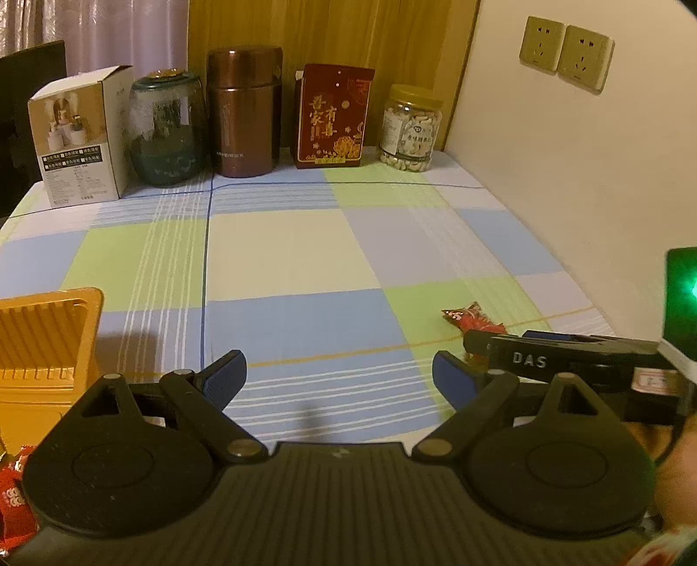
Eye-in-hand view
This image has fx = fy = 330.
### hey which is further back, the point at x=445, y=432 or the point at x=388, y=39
the point at x=388, y=39

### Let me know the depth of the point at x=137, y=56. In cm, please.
90.2 cm

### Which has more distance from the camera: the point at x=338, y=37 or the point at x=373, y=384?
the point at x=338, y=37

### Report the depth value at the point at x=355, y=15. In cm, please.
41.2 cm

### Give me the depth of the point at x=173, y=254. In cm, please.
32.8 cm

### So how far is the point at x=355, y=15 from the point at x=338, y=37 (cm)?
5.2 cm

